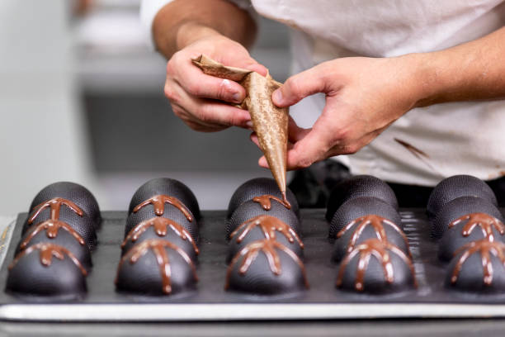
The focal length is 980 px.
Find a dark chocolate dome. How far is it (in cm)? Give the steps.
Pixel: (45, 277)
Edge pixels: (8, 272), (85, 281)
Size in the image = √((85 - 8)² + (281 - 272)²) = 78 px
Real size ≈ 6.8 cm
Depth = focal length × real size / size in the image = 980 × 6.8 / 78 = 85.4 cm
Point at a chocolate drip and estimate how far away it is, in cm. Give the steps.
Pixel: (268, 253)
Edge pixels: (232, 259), (298, 257)
Size in the image = √((298 - 232)² + (259 - 257)²) = 66 px
Real size ≈ 5.9 cm
Depth = focal length × real size / size in the image = 980 × 5.9 / 66 = 87.6 cm
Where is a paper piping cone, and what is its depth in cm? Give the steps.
Pixel: (260, 112)
Edge pixels: (202, 54), (285, 198)
Size in the image = √((285 - 202)² + (198 - 54)²) = 166 px
Real size ≈ 16.3 cm
Depth = focal length × real size / size in the image = 980 × 16.3 / 166 = 96.2 cm
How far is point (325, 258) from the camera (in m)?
0.93
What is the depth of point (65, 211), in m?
0.96
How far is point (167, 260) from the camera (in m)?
0.86
